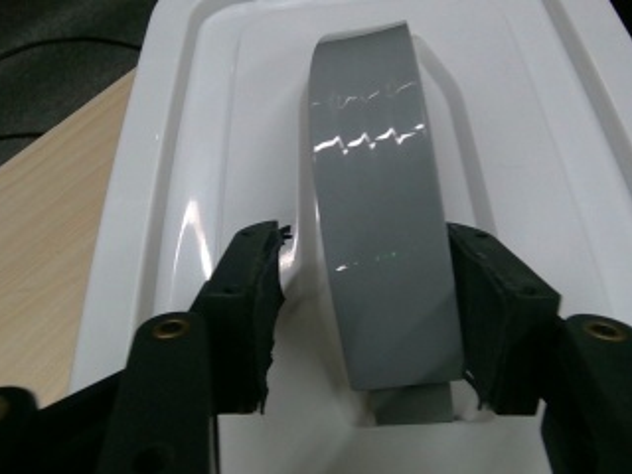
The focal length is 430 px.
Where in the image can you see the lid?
(538,149)

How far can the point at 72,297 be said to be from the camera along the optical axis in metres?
0.262

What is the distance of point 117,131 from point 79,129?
0.030 meters

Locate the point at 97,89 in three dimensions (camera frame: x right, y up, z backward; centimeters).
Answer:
(-63.9, 43.1, -126.0)

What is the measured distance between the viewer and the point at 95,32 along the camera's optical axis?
54.44 inches

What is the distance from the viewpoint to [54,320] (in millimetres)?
256

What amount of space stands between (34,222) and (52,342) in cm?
8.9

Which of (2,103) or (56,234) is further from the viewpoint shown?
(2,103)

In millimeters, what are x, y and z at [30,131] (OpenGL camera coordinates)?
(-802, 297, -1211)

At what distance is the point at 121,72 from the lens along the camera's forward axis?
1.288 meters

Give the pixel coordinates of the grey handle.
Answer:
(384,198)

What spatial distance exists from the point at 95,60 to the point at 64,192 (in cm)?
124.9

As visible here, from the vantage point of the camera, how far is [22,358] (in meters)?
0.248

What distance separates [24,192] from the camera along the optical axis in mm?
301

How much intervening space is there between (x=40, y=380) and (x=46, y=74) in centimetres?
138.5

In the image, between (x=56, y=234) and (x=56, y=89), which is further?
(x=56, y=89)

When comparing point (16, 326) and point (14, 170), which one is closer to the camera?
point (16, 326)

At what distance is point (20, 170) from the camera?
12.20 inches

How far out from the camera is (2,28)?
142.7 centimetres
